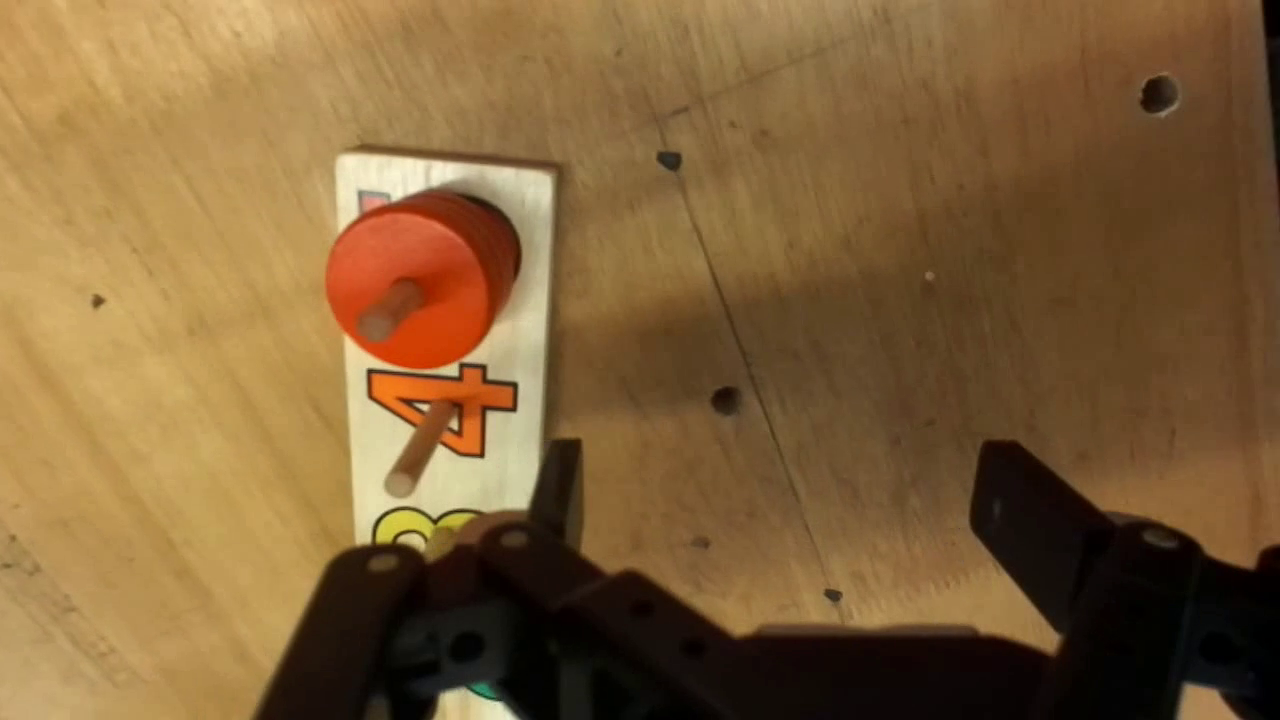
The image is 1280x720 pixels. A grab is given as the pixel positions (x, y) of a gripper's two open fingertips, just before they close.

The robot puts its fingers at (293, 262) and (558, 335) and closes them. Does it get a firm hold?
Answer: Yes

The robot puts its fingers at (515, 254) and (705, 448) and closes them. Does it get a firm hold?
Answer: No

